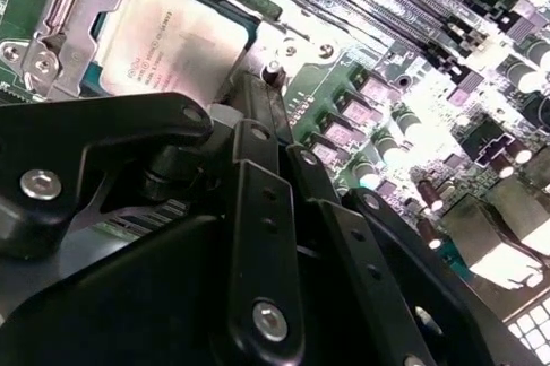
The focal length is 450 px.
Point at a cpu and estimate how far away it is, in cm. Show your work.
Position in the image: (174, 44)
Opposite edges: (107, 23), (223, 82)
Span in pixels = √((223 − 107)² + (82 − 23)²) = 130 px
Actual span ≈ 4.3 cm
Distance = focal length × actual span ÷ span in pixels = 450 × 4.3 ÷ 130 = 14.9 cm
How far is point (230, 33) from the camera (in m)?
0.146
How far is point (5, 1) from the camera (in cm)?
14.8
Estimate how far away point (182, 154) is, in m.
0.110
